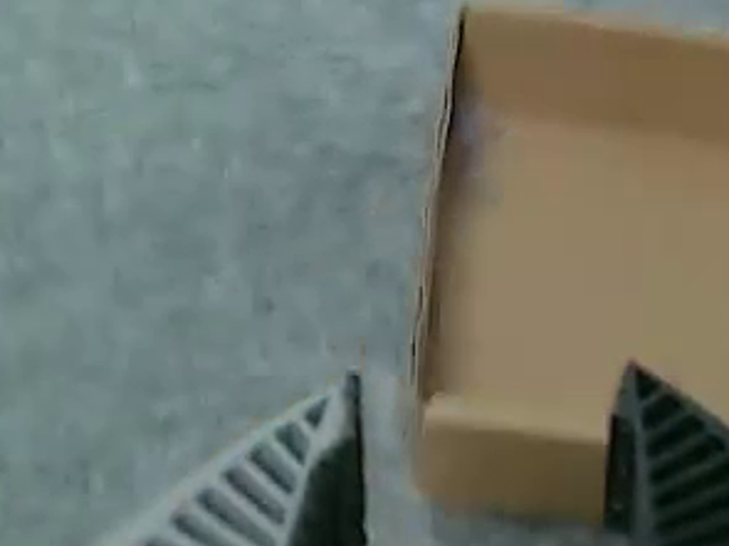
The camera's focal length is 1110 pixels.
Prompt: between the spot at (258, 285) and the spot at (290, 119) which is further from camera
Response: The farther one is the spot at (290, 119).

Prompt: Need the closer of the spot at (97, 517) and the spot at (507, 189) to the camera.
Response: Looks like the spot at (97, 517).

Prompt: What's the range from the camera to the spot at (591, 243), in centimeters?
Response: The depth is 31.6 cm.

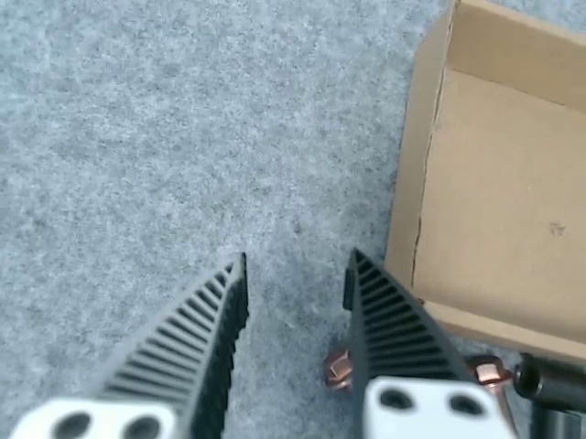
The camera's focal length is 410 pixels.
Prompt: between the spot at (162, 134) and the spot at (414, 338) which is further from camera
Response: The farther one is the spot at (162, 134).

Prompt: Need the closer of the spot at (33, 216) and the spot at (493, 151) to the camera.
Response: Looks like the spot at (33, 216).

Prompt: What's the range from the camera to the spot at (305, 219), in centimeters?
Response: The depth is 18.9 cm.

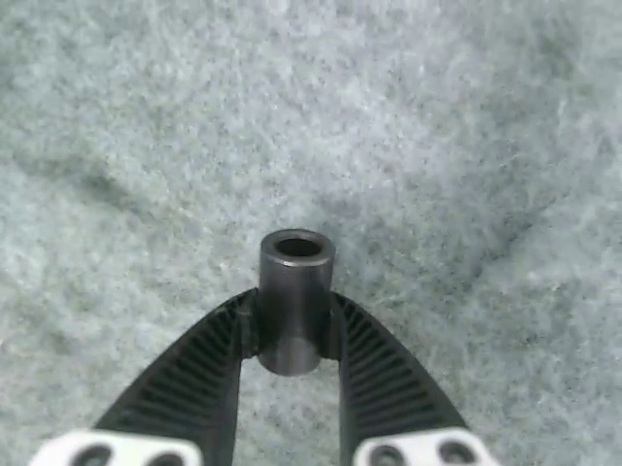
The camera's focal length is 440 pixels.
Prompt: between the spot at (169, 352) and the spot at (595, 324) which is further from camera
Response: The farther one is the spot at (595, 324).

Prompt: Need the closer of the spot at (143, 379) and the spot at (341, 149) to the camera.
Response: Looks like the spot at (143, 379).

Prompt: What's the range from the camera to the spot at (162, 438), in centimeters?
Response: The depth is 7.5 cm.

